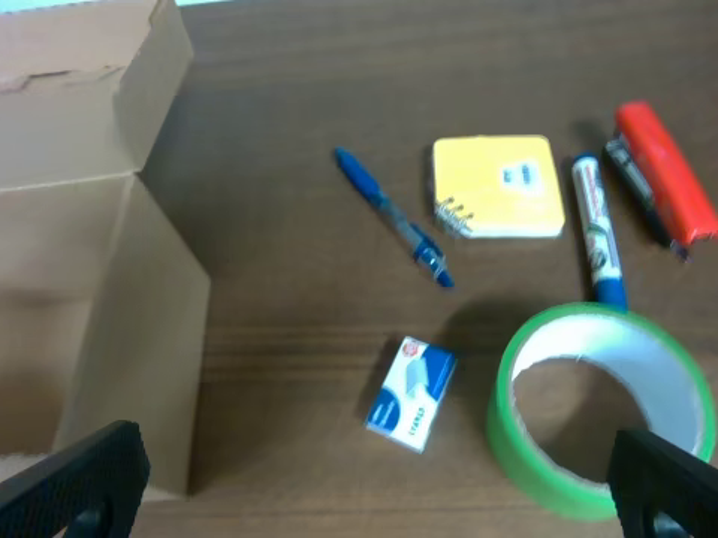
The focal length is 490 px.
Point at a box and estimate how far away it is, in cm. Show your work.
Pixel: (404, 408)
Edge pixels: (393, 438), (430, 346)
Size in the image = sqrt((430 - 393)**2 + (438 - 346)**2) = 99 px
True size ~ 5.1 cm
Distance from the camera = focal length * true size / size in the image = 490 * 5.1 / 99 = 25.2 cm
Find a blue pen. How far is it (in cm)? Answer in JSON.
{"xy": [428, 254], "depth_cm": 30.5}
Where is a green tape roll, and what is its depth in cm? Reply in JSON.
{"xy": [617, 341], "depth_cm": 24.0}
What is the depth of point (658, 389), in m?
0.235
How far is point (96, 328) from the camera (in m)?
0.191
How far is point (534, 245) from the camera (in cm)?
31.2
